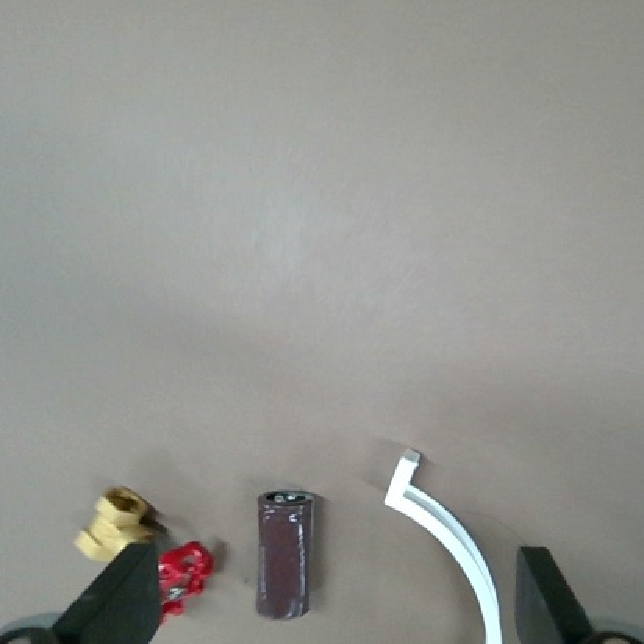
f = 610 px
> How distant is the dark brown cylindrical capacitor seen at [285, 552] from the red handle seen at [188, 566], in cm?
5.3 centimetres
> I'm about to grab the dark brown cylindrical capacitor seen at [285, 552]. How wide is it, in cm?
2.6 centimetres
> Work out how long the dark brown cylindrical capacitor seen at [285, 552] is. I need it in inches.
2.5 inches
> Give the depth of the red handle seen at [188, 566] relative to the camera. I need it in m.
0.315 metres
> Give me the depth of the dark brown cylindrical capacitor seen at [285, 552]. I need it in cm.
30.7 centimetres
